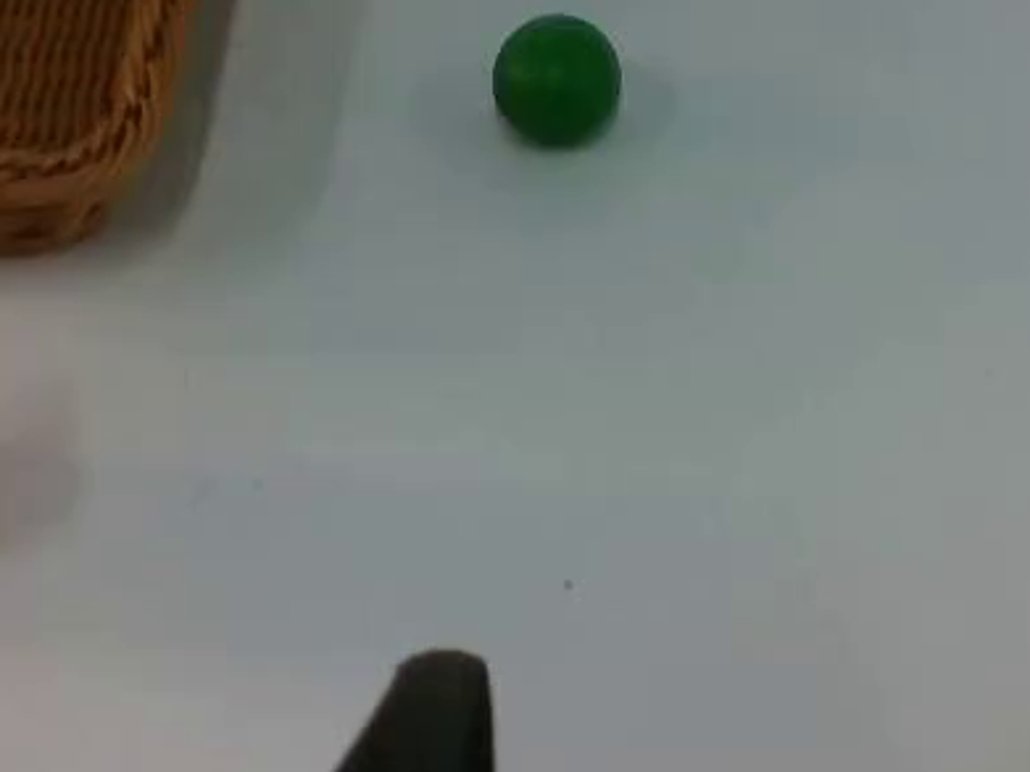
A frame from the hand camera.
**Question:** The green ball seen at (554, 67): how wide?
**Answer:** About 43 millimeters

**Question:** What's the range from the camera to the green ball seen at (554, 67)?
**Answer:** About 533 millimeters

